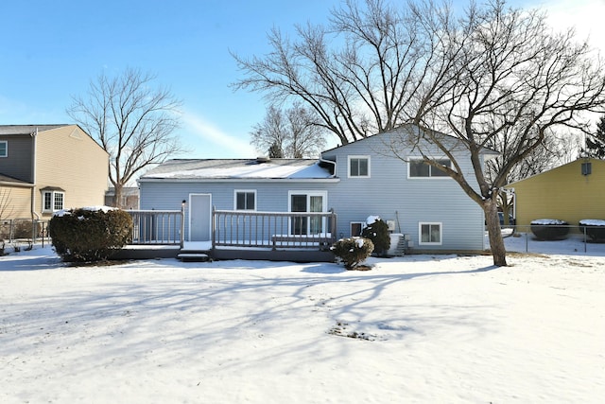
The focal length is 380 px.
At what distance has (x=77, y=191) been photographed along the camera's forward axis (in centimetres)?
2534

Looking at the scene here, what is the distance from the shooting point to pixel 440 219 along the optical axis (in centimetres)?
1554

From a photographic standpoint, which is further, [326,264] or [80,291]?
[326,264]

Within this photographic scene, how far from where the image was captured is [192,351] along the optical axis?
3.97m

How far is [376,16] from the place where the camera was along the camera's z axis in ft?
85.8

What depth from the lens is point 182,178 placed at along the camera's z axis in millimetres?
15148

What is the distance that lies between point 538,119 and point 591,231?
1078cm

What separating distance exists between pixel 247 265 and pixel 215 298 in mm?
3857

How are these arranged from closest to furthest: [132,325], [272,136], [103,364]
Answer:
1. [103,364]
2. [132,325]
3. [272,136]

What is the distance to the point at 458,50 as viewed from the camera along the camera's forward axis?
14.5m

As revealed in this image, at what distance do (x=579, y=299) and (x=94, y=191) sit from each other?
2887cm

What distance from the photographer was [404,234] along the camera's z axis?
15.5m

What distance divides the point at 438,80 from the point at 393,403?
15.0 m

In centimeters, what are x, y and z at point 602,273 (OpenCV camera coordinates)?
(833, 199, 1053)

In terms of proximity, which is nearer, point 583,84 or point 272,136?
point 583,84

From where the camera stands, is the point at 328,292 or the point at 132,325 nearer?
the point at 132,325

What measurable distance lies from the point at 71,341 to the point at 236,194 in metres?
11.4

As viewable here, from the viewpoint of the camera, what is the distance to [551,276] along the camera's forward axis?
9.97 meters

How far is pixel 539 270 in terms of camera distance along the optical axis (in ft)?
36.5

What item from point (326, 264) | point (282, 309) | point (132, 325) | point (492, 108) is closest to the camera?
point (132, 325)

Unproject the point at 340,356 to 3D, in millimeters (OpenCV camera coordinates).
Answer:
(399, 1605, 3951)

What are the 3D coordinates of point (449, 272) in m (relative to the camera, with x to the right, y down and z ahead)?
(4.03, 1.92, 10.41)

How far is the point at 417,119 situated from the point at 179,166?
1072 cm
